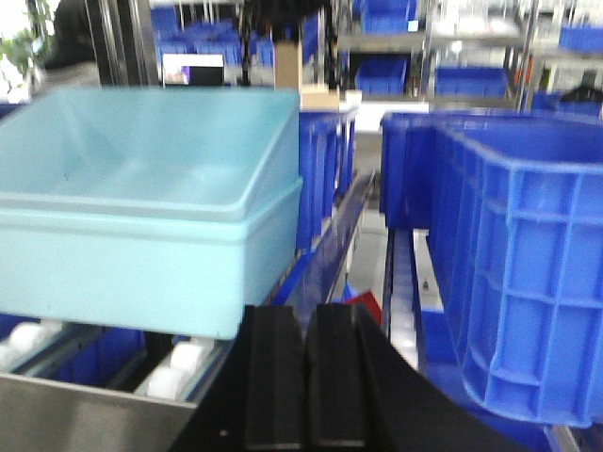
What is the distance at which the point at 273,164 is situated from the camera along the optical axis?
0.433 m

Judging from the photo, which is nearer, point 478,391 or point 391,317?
point 478,391

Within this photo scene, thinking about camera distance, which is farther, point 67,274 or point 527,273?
point 67,274

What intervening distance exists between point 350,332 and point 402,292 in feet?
1.409

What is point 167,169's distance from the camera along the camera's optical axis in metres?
0.603

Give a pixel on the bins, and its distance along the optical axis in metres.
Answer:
[142, 217], 0.358 metres

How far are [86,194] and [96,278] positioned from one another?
0.197 m

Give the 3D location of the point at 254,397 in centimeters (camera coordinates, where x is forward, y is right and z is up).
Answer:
(8.2, -0.8, -3.3)

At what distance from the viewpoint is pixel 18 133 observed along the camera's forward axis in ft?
1.678

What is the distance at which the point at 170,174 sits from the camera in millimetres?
593

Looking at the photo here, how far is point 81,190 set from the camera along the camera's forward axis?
1.814 ft

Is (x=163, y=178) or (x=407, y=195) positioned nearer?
(x=163, y=178)

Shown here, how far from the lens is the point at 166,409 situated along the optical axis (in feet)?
0.927

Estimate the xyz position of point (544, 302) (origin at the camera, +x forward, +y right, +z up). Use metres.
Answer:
(0.286, 0.148, -0.056)

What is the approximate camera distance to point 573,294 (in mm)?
280

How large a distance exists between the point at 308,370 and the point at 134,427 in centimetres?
24.7

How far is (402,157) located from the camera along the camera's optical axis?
70.7 cm

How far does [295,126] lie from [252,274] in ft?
0.649
